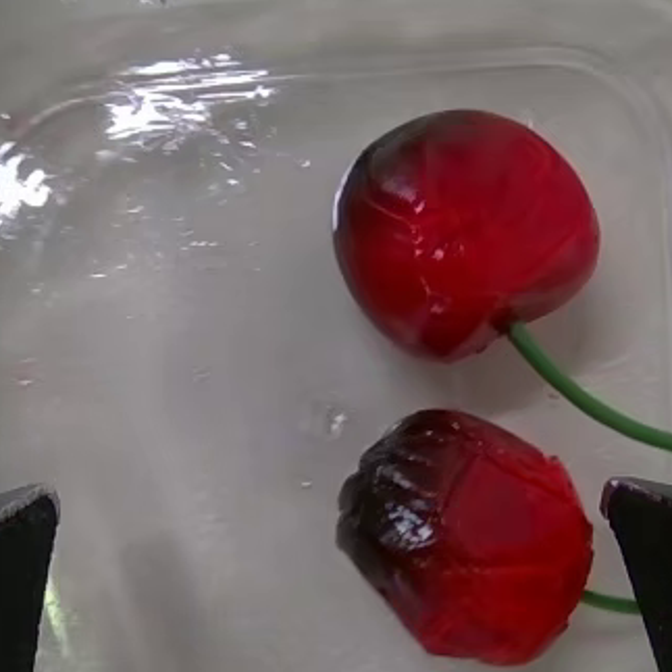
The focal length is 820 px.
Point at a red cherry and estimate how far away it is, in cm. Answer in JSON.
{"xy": [464, 223], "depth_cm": 10.0}
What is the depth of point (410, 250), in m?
0.10
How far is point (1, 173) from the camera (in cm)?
12.2
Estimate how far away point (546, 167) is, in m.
0.10
